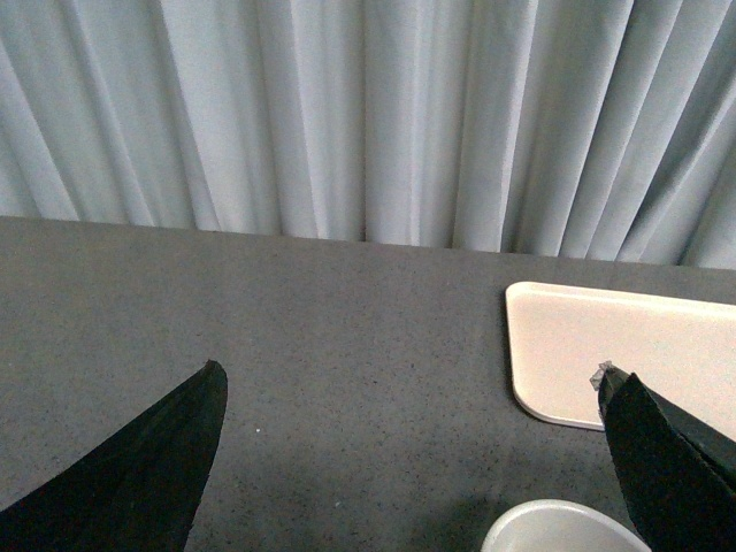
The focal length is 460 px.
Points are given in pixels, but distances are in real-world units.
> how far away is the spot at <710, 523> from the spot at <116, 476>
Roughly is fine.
Approx. 9 cm.
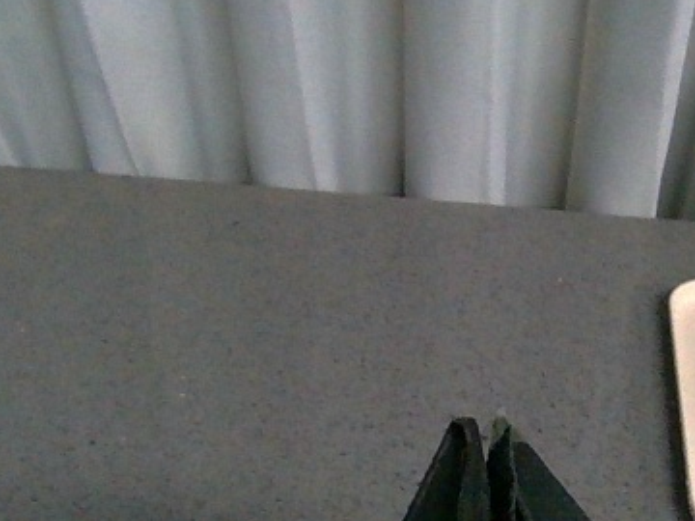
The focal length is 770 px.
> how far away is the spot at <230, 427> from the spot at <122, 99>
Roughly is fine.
Approx. 31 cm.
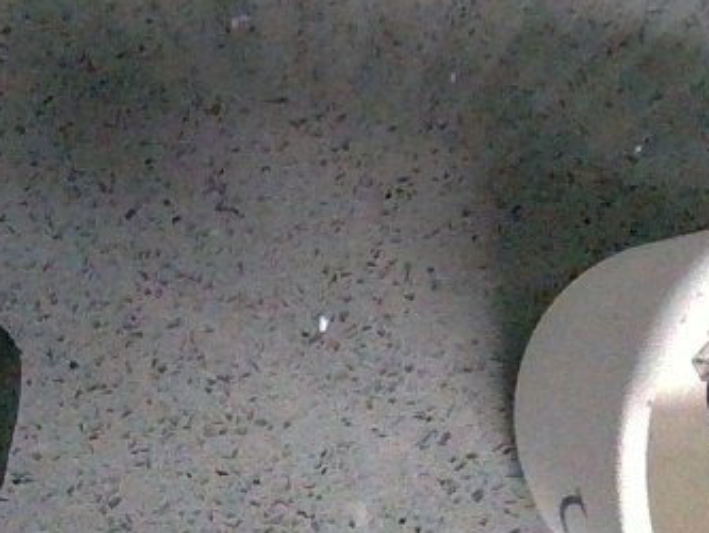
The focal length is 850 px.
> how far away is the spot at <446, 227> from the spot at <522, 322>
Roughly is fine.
Approx. 3 cm.
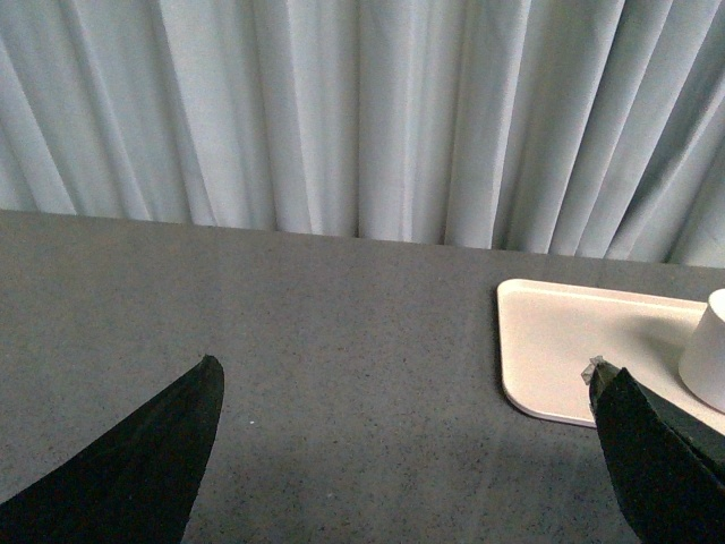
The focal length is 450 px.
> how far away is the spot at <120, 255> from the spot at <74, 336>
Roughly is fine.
Approx. 19 cm.
